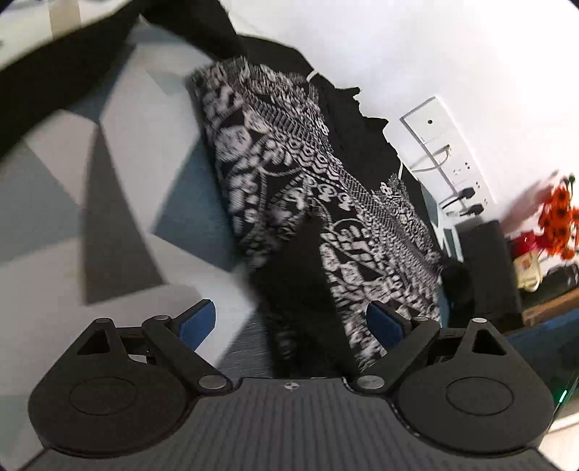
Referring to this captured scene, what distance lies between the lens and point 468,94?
0.42 meters

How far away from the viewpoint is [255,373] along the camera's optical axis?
16.0cm

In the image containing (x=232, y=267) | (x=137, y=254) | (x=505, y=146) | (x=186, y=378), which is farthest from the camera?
(x=505, y=146)

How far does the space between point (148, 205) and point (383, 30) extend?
48.7 centimetres

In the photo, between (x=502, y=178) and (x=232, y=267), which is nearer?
(x=232, y=267)

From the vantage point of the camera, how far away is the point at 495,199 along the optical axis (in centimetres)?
63.2

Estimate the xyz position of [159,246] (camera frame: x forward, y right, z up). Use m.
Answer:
(0.149, -0.080, -0.003)

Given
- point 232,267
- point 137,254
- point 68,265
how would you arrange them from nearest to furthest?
point 68,265 → point 137,254 → point 232,267

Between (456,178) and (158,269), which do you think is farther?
(456,178)

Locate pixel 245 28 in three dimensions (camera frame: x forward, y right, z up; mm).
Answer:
(347, -79, 357)

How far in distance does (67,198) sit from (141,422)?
0.457ft

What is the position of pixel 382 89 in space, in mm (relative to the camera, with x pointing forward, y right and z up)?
(464, 183, 305)

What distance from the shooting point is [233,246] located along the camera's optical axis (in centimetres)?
18.6

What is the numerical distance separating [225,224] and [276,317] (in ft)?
0.24

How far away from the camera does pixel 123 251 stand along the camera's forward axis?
0.13m

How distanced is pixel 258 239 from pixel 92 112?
158 millimetres

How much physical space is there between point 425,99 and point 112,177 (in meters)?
0.57

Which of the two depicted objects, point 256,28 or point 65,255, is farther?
point 256,28

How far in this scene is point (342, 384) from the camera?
60 millimetres

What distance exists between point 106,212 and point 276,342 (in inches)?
5.47

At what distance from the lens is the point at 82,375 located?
0.163ft

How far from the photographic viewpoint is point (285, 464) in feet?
0.12

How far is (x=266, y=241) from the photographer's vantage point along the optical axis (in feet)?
0.60
